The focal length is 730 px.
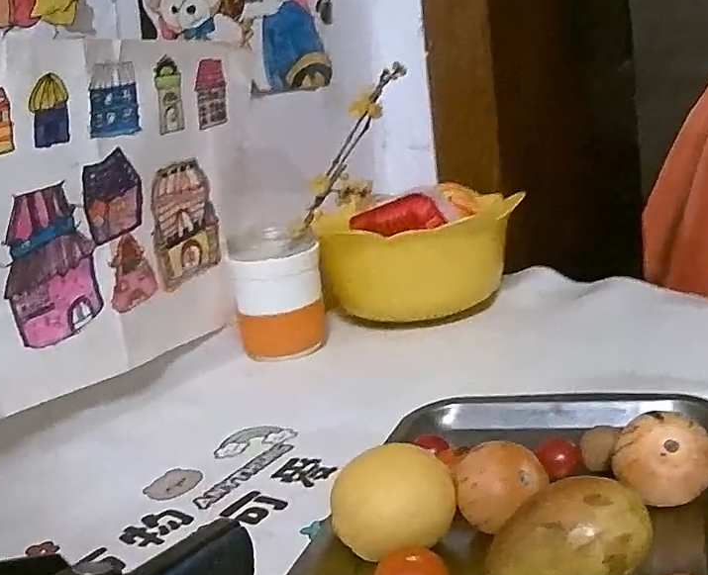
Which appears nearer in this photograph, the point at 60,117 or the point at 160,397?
the point at 60,117

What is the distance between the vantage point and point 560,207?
92.8 centimetres

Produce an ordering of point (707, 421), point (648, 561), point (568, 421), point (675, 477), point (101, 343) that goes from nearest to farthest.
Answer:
1. point (648, 561)
2. point (675, 477)
3. point (707, 421)
4. point (568, 421)
5. point (101, 343)

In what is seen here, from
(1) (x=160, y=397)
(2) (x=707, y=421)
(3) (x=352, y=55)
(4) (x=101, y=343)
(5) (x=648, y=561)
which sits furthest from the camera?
(3) (x=352, y=55)

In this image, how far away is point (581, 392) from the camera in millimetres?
500

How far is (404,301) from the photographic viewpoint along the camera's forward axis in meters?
0.666

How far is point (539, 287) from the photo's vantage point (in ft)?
2.465

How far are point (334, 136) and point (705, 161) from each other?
0.467 metres

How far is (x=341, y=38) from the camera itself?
2.583 feet

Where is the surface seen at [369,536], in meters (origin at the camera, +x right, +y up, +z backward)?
(0.005, -0.112, -0.321)

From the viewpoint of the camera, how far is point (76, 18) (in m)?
0.520

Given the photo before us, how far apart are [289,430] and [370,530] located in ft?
0.641

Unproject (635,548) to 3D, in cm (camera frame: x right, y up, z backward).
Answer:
(10.9, -10.3, -26.4)

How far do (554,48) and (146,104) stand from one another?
54.7 cm

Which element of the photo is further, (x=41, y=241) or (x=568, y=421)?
(x=41, y=241)

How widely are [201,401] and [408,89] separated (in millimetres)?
442

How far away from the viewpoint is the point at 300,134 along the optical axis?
2.440 feet

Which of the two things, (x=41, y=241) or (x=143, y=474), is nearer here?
(x=143, y=474)

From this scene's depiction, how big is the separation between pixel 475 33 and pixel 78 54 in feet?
1.404

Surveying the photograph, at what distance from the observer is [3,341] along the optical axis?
0.487 m

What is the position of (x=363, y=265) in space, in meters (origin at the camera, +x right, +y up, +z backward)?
(0.009, 0.019, -0.657)

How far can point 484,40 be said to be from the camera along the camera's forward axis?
0.760 meters

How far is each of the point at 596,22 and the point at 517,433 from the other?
653 mm
